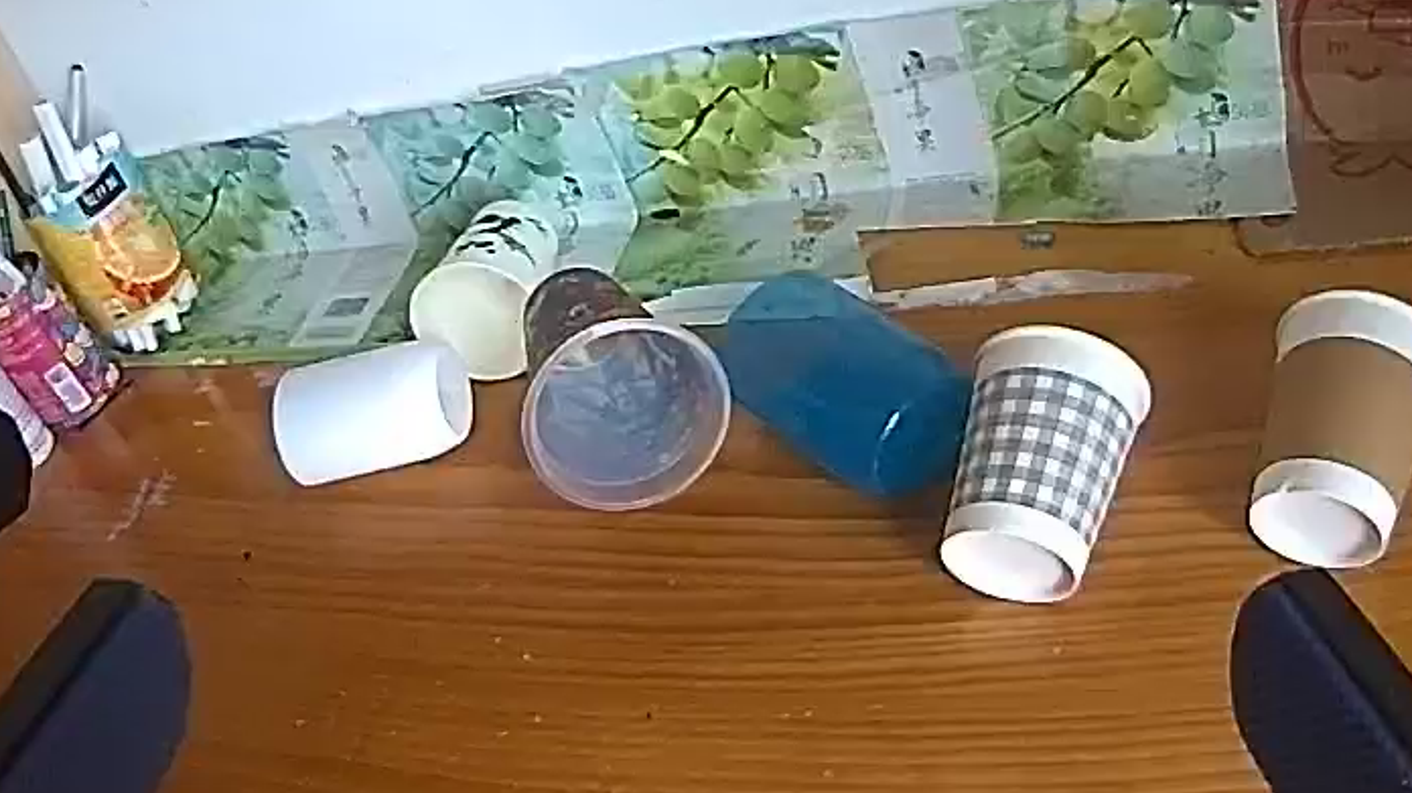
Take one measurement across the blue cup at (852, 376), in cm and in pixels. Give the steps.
Real size ≈ 6.8 cm
Endpoints: (798, 457), (890, 321)
Apparent size = √((890 − 798)² + (457 − 321)²) = 164 px
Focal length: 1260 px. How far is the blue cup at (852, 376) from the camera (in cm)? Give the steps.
Distance from the camera = focal length × real size / apparent size = 1260 × 6.8 / 164 = 52.2 cm
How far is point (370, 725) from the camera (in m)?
0.49
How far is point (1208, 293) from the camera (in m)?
0.55
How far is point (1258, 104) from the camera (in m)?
0.59
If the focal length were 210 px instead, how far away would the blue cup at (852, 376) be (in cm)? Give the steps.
Distance from the camera = focal length × real size / apparent size = 210 × 6.8 / 164 = 8.7 cm
